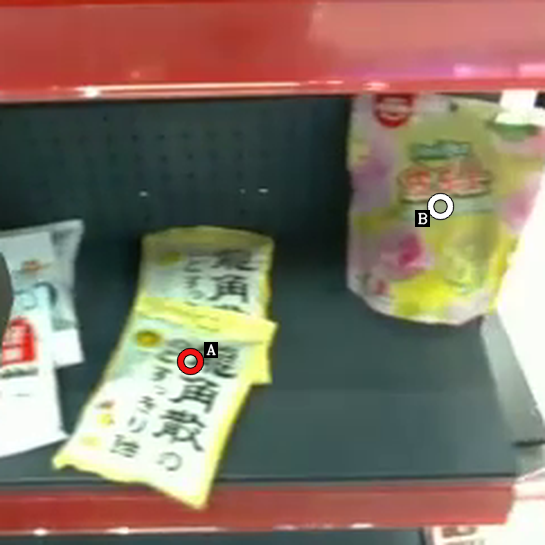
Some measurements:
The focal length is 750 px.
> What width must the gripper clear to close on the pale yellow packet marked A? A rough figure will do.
12 cm
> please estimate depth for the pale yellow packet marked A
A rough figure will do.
65 cm
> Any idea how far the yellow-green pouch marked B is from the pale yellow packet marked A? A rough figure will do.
26 cm
